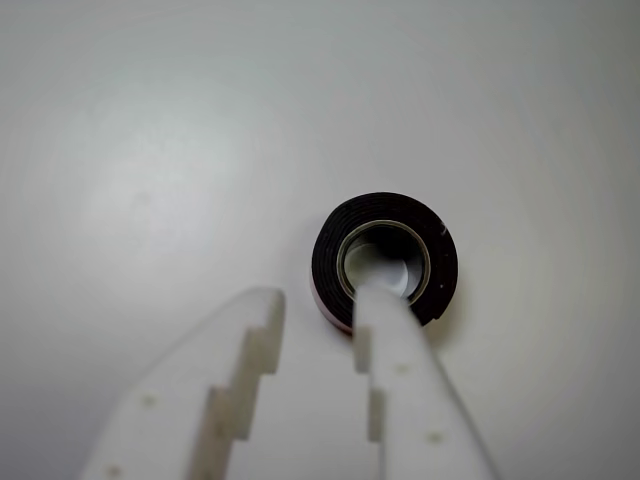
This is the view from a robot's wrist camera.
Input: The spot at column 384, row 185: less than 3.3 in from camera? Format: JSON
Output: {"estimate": false}
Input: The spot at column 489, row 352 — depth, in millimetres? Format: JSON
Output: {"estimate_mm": 180}
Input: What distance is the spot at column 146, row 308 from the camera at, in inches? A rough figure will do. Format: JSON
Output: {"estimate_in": 7}
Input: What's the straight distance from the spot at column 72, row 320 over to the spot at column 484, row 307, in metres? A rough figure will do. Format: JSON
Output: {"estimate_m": 0.32}
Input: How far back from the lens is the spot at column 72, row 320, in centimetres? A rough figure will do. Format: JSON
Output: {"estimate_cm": 19}
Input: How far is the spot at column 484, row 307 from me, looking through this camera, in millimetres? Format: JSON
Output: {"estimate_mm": 184}
